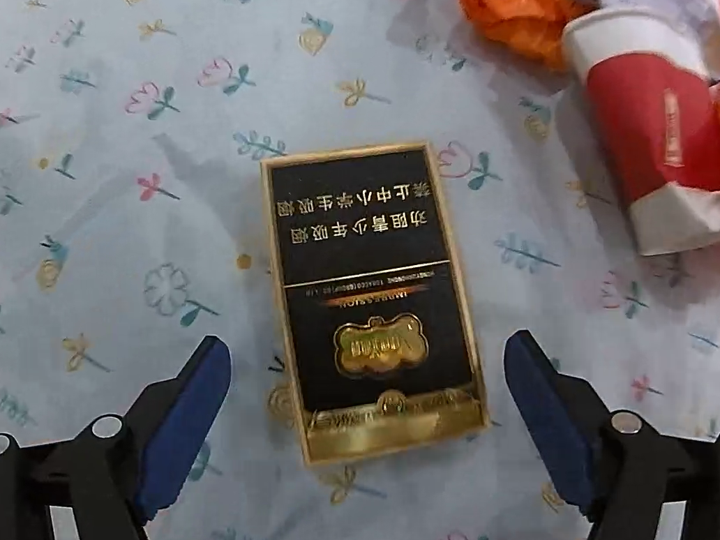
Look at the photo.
Q1. How wide should I open the fingers to get around the black cigarette box? Tell me briefly.
A1. The black cigarette box measures 2.0 inches across.

Q2. How distant is the black cigarette box seen at column 373, row 302 from the table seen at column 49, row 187? Reply in plain English.
A2. Straight-line distance, the table to the black cigarette box: 5.1 inches.

Q3. distance camera the black cigarette box
Use a full sentence.
A3. The scene depth at the black cigarette box is 4.7 inches.

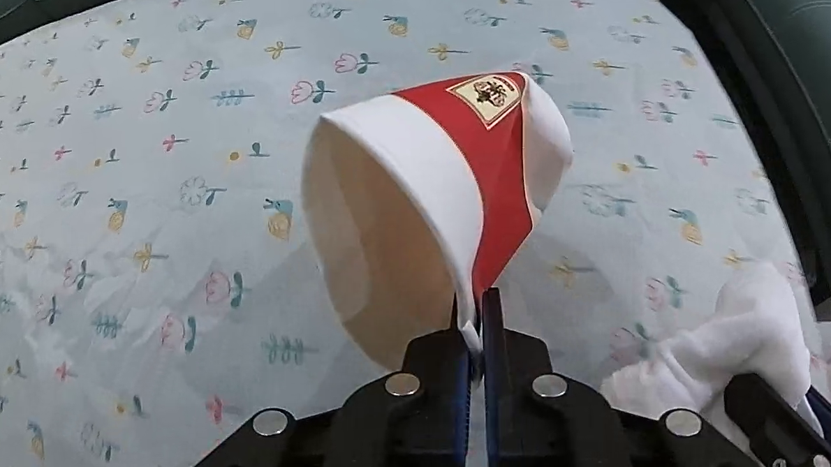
Q4. How wide should I open the fingers to get around the red-and-white paper cup? Tell me briefly.
A4. The red-and-white paper cup measures 2.3 inches across.

Q5. How distant is the red-and-white paper cup seen at column 434, row 197 from the flowered worktop seen at column 126, row 168? Reply in plain English.
A5. Straight-line distance, the flowered worktop to the red-and-white paper cup: 7.7 inches.

Q6. distance camera the red-and-white paper cup
Use a full sentence.
A6. The scene depth at the red-and-white paper cup is 3.6 inches.

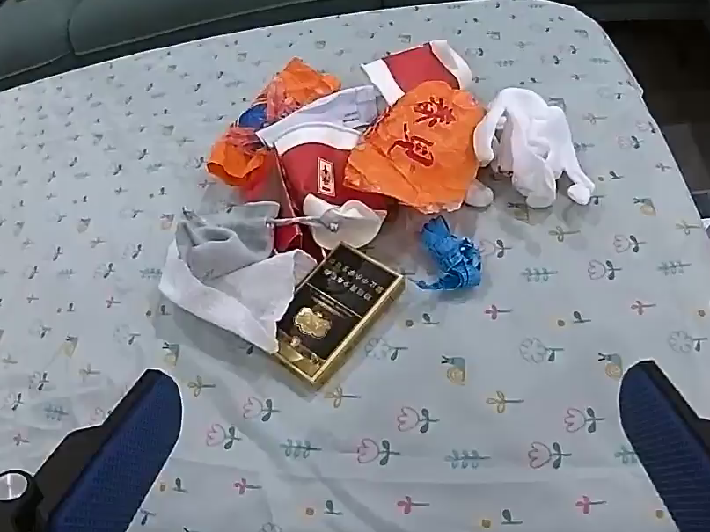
Q7. How distant is the table seen at column 42, row 309 from the black-and-gold box seen at column 337, row 313? Tell me briefly.
A7. Straight-line distance, the black-and-gold box to the table: 10.5 inches.

Q8. distance camera the blue scrap
Tell me briefly.
A8. The scene depth at the blue scrap is 13.8 inches.

